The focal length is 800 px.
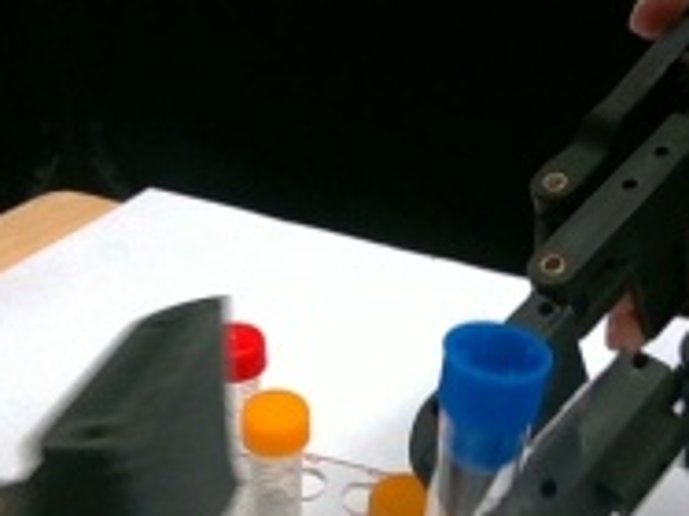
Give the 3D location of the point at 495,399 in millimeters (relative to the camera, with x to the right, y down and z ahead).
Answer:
(22, 21, 117)

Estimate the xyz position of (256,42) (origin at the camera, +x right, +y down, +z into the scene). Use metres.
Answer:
(-0.130, -0.318, 1.235)

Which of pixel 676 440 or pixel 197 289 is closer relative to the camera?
pixel 676 440

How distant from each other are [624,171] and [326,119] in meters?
1.06

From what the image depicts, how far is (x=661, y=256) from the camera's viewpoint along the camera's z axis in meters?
0.18

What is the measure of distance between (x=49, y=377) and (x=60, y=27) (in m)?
1.17

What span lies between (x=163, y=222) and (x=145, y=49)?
839 mm

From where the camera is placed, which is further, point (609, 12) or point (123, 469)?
point (609, 12)

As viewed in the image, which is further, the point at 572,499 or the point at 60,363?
the point at 60,363

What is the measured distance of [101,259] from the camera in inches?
22.58

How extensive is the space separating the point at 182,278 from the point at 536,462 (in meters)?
0.45

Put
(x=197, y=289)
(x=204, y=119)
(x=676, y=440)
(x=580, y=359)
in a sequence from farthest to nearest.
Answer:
(x=204, y=119)
(x=197, y=289)
(x=580, y=359)
(x=676, y=440)

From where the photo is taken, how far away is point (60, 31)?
1.47m

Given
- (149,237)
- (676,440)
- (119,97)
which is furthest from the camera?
(119,97)

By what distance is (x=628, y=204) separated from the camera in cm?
16.6

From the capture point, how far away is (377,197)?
1.22 m

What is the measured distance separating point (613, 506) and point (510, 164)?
0.99 metres

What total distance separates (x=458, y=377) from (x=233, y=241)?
502mm

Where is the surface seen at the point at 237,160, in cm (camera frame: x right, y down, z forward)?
(-17.4, -15.8, 135.3)

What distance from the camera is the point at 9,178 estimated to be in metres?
1.58

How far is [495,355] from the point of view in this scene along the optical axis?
0.13 meters

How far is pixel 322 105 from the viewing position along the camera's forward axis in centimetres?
121.3

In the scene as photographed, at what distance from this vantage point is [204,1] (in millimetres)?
1262
